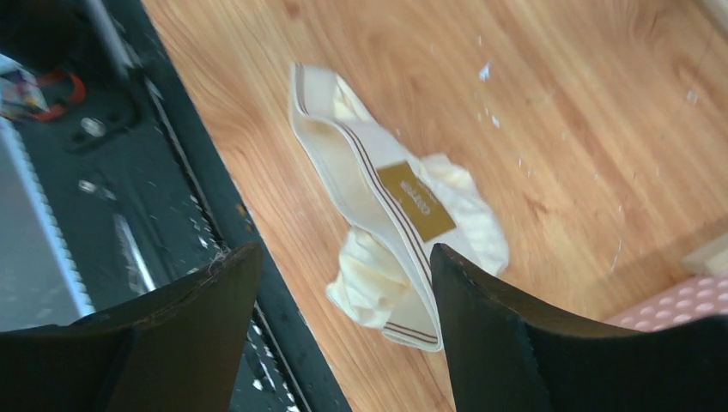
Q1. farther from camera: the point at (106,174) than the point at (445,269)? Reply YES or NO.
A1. YES

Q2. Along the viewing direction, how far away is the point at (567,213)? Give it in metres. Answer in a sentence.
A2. From the lens, the point at (567,213) is about 0.284 m away.

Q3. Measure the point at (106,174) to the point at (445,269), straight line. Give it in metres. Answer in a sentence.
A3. Going straight from the point at (106,174) to the point at (445,269) covers 0.312 m.

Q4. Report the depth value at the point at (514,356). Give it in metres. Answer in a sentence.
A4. From the viewpoint of this photo, the point at (514,356) is 0.071 m away.

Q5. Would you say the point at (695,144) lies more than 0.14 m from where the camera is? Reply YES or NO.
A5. YES

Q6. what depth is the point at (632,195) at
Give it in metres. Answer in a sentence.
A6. Seen from the camera, the point at (632,195) lies at a depth of 0.282 m.

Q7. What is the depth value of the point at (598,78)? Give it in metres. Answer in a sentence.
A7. The image puts the point at (598,78) at a depth of 0.292 m.

